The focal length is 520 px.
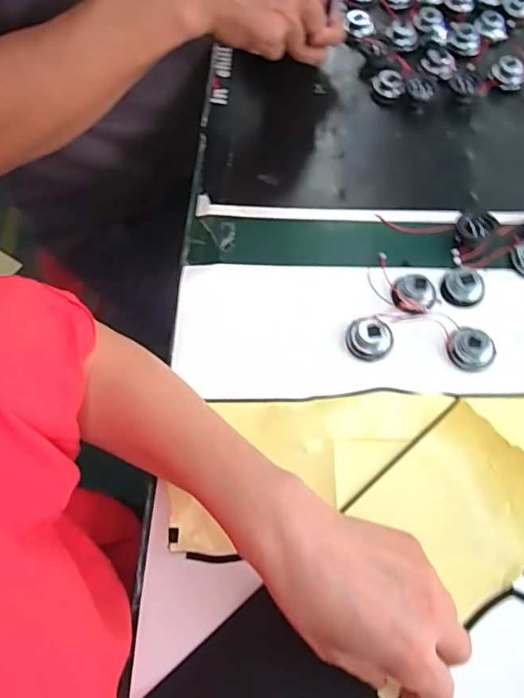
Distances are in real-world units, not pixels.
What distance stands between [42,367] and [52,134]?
23.6cm

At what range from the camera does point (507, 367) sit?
405mm

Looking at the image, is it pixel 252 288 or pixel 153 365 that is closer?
pixel 153 365

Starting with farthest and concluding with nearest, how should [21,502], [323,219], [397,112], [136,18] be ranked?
[397,112]
[323,219]
[136,18]
[21,502]

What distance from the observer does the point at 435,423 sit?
37.9 cm

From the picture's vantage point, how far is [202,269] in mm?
452

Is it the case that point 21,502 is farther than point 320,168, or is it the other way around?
point 320,168

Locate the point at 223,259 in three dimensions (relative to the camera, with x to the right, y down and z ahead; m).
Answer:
(-0.032, -0.078, 0.455)

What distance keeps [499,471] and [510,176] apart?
0.940 feet

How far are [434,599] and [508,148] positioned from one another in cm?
42.6

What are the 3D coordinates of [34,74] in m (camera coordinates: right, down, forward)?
(-0.167, -0.205, 0.396)

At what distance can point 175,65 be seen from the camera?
551 mm

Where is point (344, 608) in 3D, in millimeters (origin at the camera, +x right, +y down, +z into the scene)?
(42, 130, 262)

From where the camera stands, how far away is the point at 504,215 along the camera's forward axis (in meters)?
0.459

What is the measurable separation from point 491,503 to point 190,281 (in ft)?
0.955

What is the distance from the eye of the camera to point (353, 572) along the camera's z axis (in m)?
0.266

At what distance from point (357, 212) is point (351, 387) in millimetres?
171

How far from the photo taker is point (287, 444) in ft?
1.268

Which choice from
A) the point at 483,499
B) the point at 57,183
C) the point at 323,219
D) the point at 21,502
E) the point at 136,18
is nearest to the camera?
the point at 21,502

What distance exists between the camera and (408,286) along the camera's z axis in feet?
1.372

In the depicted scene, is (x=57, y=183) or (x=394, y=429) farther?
(x=57, y=183)

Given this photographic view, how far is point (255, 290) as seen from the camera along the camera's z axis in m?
0.442

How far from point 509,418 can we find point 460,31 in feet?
1.415
